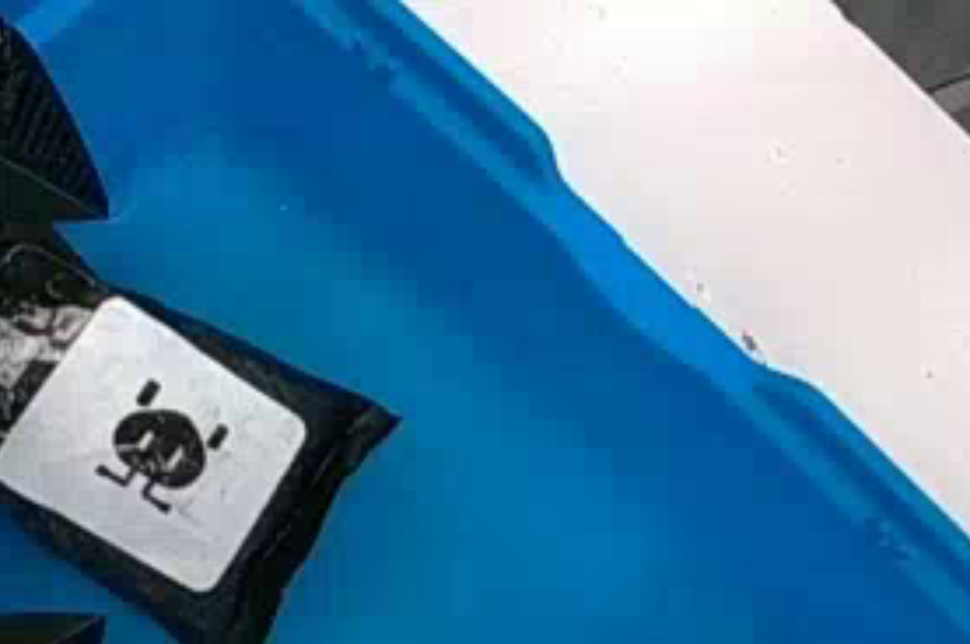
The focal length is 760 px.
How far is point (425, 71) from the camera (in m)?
0.187
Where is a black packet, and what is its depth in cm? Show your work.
Location: (166, 449)
Edges: (42, 540), (162, 307)
Apparent size = √((162 - 42)² + (540 - 307)²) = 262 px
True size ≈ 7.0 cm
Depth = focal length × true size / apparent size = 760 × 7.0 / 262 = 20.3 cm
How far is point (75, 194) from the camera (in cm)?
16.2
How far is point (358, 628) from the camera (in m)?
0.235
